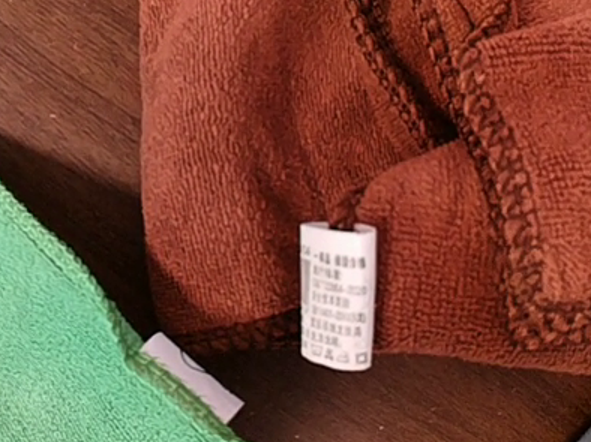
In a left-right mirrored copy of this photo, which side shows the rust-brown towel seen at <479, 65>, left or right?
left
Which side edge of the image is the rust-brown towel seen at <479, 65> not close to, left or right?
left
